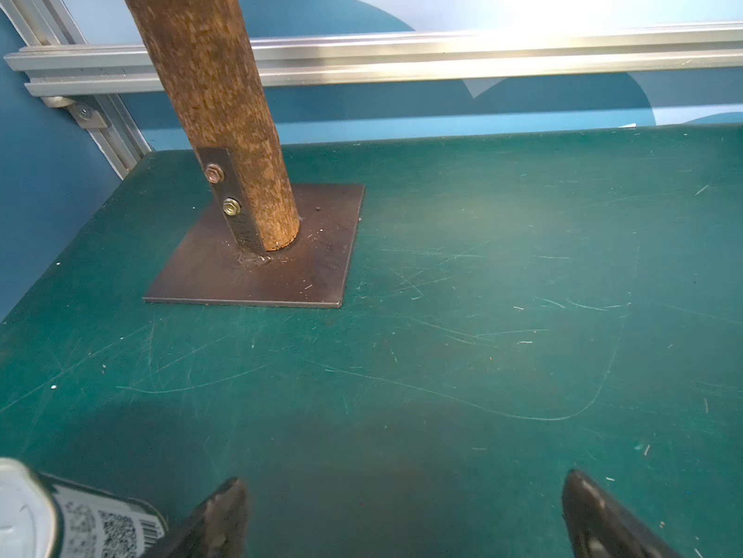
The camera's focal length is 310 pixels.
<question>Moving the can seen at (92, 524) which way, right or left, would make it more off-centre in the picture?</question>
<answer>left</answer>
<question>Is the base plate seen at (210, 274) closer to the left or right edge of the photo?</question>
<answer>left</answer>
